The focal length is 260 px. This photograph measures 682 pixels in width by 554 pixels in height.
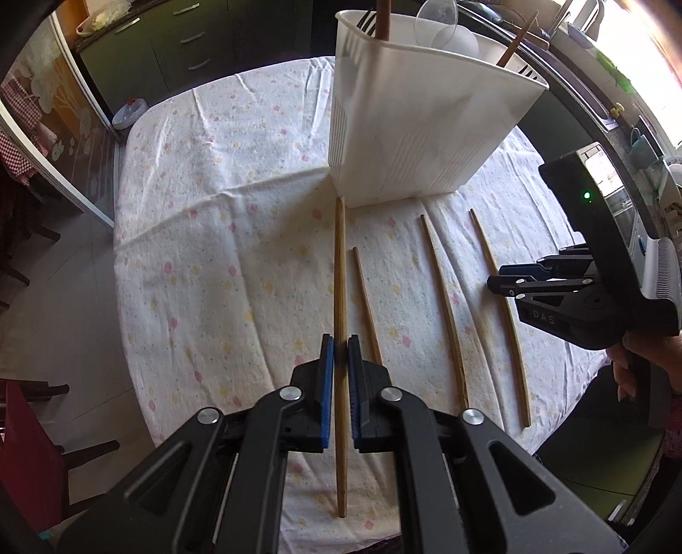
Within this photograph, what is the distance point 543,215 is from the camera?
263 millimetres

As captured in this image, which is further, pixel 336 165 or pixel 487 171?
pixel 487 171

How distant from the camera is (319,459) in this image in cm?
17.1

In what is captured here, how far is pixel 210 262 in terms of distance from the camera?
0.206 meters

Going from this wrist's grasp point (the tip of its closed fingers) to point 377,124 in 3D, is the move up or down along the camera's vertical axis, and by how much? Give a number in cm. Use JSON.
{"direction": "up", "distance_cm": 12.3}

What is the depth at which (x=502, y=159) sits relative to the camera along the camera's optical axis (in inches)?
10.85

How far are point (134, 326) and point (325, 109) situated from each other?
12.33 inches

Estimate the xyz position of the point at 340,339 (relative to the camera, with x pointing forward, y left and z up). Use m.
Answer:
(0.124, -0.001, -0.029)

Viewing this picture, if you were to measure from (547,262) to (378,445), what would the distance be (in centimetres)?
21.7

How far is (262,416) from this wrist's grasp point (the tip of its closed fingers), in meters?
0.068

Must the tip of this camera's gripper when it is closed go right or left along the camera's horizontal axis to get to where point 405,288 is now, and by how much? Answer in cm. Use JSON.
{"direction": "right", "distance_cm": 5.7}

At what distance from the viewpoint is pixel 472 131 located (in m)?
0.148

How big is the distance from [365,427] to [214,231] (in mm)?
206

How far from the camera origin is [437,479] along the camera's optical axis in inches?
1.77

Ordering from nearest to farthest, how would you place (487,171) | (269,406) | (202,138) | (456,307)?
(269,406) < (456,307) < (202,138) < (487,171)

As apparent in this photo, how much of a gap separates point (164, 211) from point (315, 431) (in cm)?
25.1

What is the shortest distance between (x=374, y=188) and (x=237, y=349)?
16.9 cm

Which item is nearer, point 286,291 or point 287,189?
point 286,291

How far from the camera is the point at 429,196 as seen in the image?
0.244m

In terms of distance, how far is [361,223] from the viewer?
229 mm

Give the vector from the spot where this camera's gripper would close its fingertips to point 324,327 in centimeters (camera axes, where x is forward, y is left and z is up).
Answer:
(7.1, 1.1, -0.3)

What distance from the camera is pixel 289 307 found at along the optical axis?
0.666 feet

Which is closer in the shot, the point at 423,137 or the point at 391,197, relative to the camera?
the point at 423,137

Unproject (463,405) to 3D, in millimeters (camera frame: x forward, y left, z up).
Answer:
(191, -108, -110)

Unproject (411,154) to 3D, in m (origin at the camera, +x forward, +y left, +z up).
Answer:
(0.167, -0.052, 0.089)

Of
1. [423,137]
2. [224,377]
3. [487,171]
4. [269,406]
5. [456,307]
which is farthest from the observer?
[487,171]
